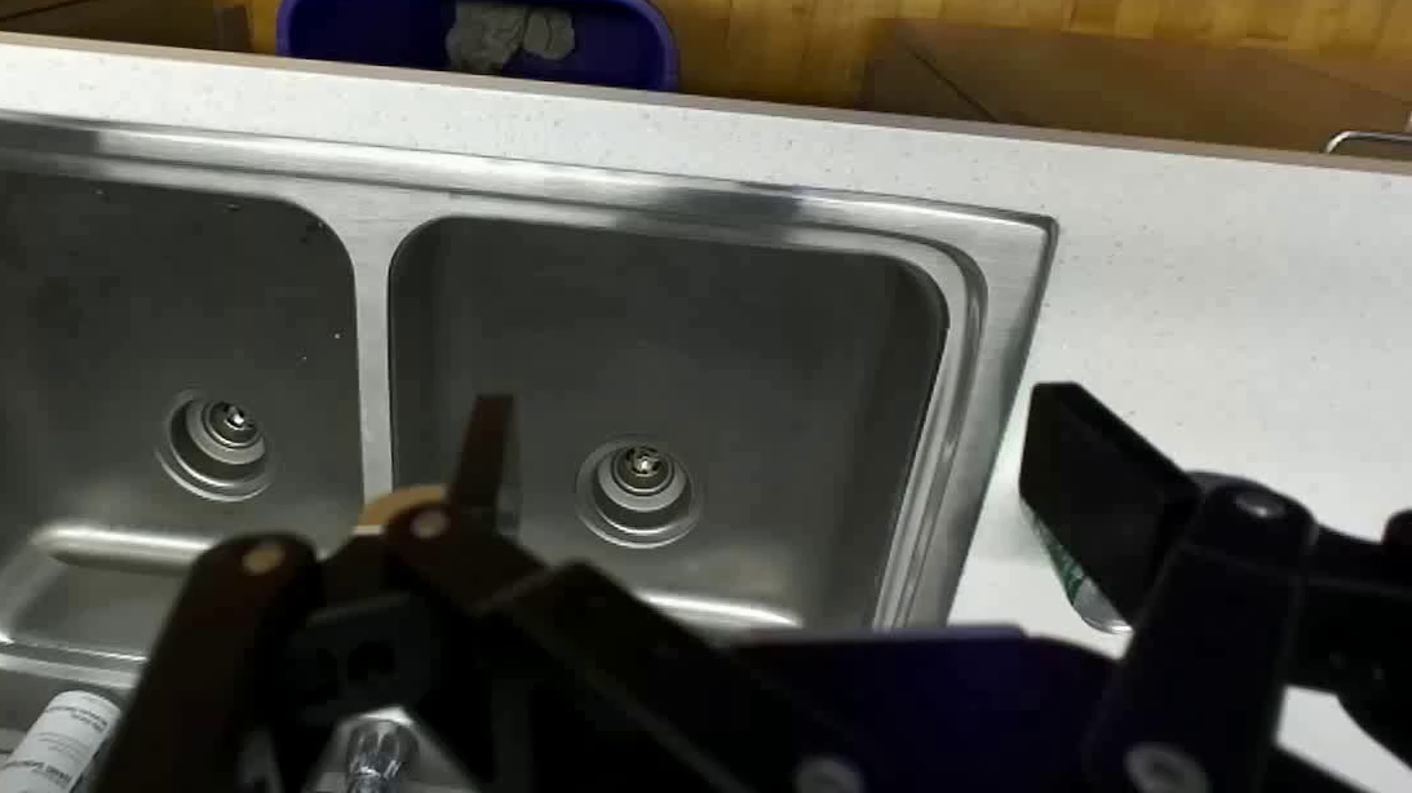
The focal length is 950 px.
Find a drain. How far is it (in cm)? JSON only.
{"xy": [633, 491], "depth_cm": 79.7}
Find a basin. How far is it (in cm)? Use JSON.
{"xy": [156, 332], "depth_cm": 77.2}
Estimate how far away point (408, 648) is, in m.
0.12
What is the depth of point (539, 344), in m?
0.74
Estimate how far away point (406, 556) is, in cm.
11.0
